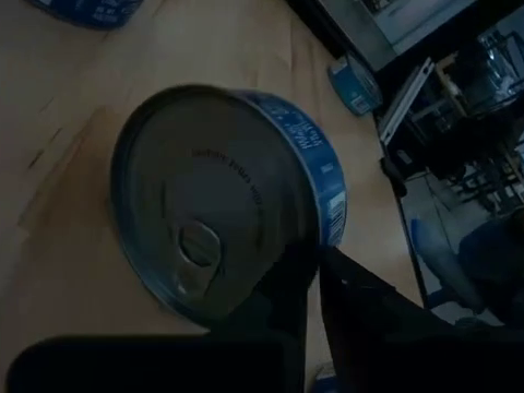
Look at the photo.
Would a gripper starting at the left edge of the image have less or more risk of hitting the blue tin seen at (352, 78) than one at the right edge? Less.
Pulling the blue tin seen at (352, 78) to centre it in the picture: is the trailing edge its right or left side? Right.
